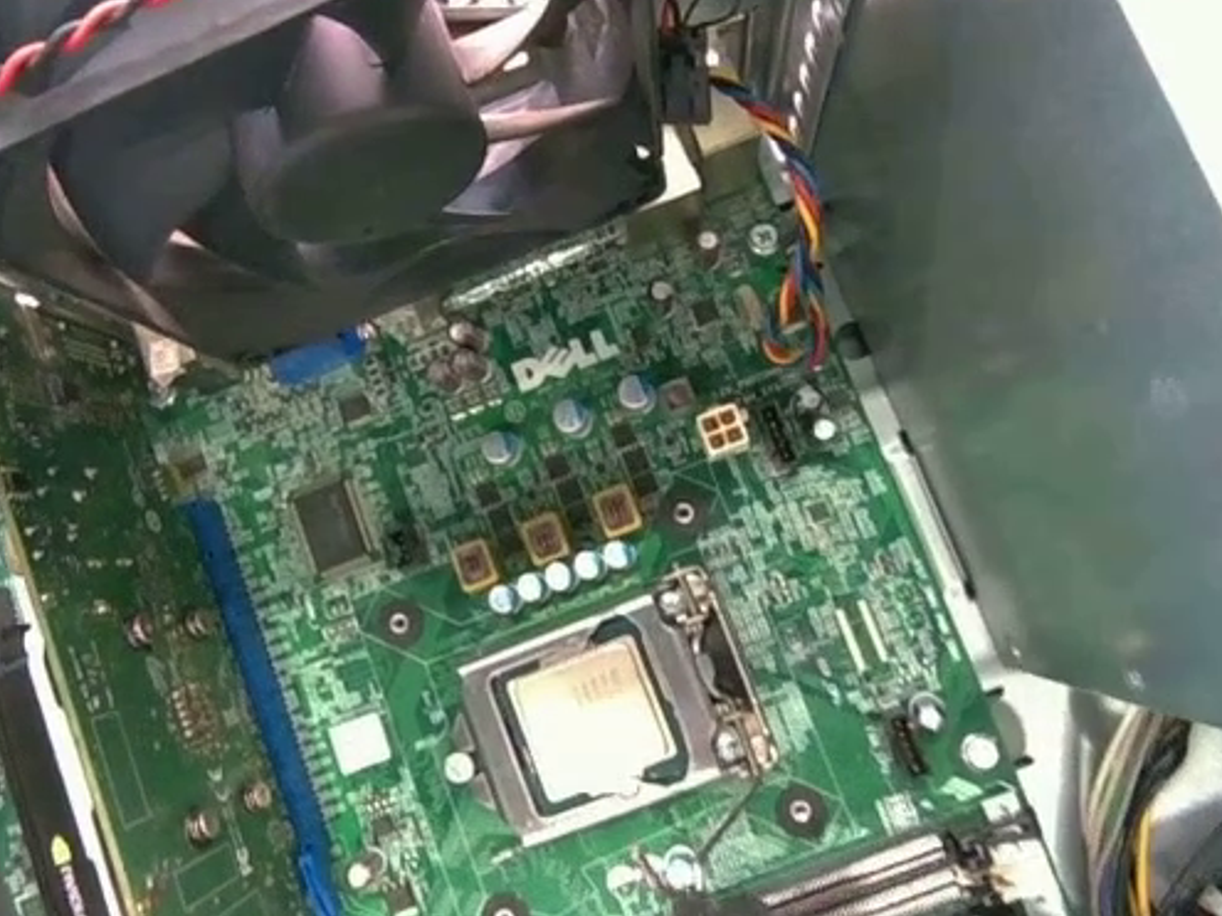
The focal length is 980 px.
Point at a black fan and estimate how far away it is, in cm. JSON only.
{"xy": [265, 193], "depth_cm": 13.7}
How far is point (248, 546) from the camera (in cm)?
24.4
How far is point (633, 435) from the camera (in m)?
0.239
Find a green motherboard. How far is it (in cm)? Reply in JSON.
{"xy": [601, 613], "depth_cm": 23.4}
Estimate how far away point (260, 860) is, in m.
0.209
